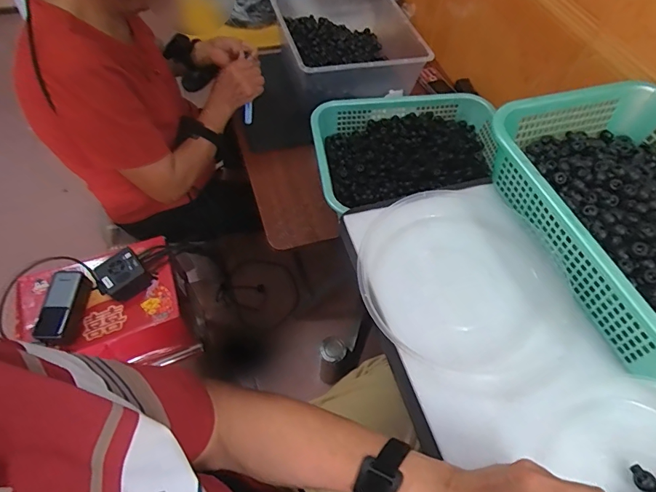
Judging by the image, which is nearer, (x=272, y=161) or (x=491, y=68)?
(x=272, y=161)

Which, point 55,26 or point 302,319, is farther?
point 302,319

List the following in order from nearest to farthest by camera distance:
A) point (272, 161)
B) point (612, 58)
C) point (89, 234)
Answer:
point (612, 58) < point (272, 161) < point (89, 234)

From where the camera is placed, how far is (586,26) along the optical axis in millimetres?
720

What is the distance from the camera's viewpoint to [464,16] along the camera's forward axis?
1157 millimetres

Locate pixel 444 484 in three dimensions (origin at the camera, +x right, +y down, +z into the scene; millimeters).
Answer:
(101, 207, 366)

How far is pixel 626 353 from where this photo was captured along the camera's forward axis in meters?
0.443

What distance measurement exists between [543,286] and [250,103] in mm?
650

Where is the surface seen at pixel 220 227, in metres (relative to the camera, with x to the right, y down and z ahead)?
(-0.265, -0.046, 1.043)

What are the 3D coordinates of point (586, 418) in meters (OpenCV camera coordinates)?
(0.263, 0.175, 0.430)

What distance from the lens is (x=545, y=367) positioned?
45.7 cm

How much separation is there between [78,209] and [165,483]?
1623 millimetres

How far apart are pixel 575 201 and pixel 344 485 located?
0.428 m

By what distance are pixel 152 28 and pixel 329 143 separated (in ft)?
1.469

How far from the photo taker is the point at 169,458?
26.8cm

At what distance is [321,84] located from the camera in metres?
0.887

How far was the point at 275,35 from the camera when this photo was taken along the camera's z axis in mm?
1145

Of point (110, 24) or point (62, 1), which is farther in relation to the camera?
point (110, 24)

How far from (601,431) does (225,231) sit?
33.69 inches

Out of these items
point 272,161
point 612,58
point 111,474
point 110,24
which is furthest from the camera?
point 272,161

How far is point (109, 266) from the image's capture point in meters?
0.793

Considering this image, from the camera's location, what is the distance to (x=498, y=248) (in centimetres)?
53.3

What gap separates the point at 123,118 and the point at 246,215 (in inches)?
15.41
